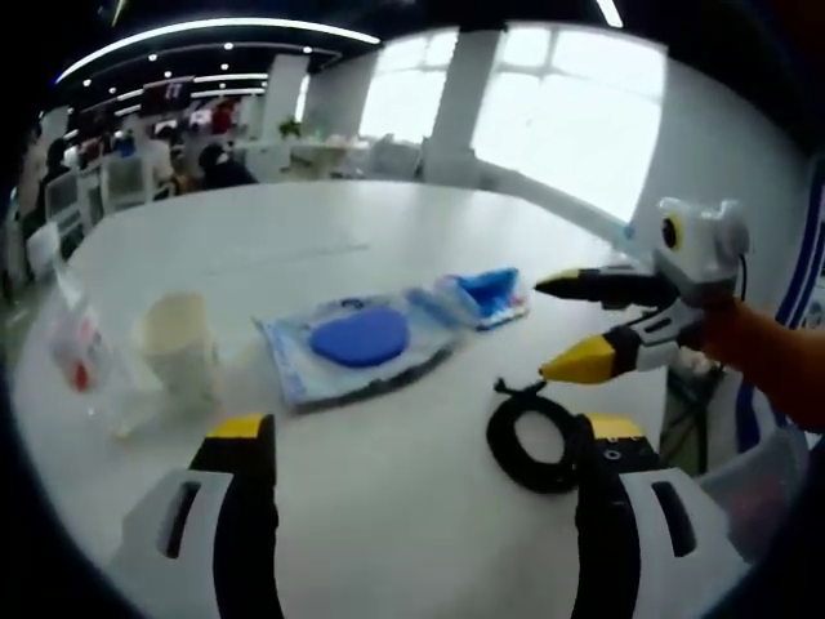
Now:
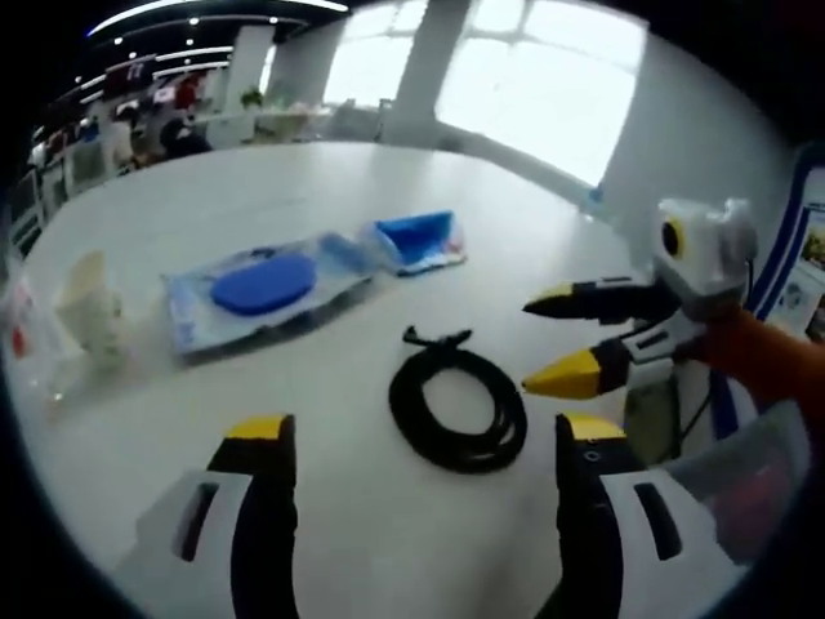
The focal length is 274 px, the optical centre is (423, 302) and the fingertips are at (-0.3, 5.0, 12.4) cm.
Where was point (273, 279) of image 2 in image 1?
[372, 332]
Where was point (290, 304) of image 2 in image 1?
[394, 358]
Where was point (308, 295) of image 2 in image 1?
[408, 350]
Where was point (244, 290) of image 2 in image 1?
[346, 342]
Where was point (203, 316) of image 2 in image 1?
[306, 365]
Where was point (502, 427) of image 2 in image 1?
[572, 458]
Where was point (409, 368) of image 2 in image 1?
[501, 413]
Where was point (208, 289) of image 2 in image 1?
[307, 338]
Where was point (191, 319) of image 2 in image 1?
[294, 368]
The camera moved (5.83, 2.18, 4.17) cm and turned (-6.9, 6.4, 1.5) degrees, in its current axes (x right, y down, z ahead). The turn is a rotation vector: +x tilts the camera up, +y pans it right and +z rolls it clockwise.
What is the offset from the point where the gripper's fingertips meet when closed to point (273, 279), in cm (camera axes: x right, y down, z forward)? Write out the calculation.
Same point in image 1: (372, 332)
Lens distortion: too large to triangulate
Depth by eye ≈ 23.2 cm
Right of the camera ≈ -14.2 cm
Down from the camera ≈ -2.2 cm
Offset = (right, down, depth) − fingertips = (-14.2, -2.2, 23.2) − (-0.3, 5.0, 12.4) = (-13.9, -7.2, 10.8) cm
Between the fingers? no
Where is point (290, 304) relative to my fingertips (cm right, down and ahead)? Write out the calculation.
Same point in image 1: (394, 358)
Lens distortion: too large to triangulate
Depth by eye ≈ 21.8 cm
Right of the camera ≈ -11.5 cm
Down from the camera ≈ 0.2 cm
Offset = (right, down, depth) − fingertips = (-11.5, 0.2, 21.8) − (-0.3, 5.0, 12.4) = (-11.2, -4.8, 9.4) cm
Between the fingers? no
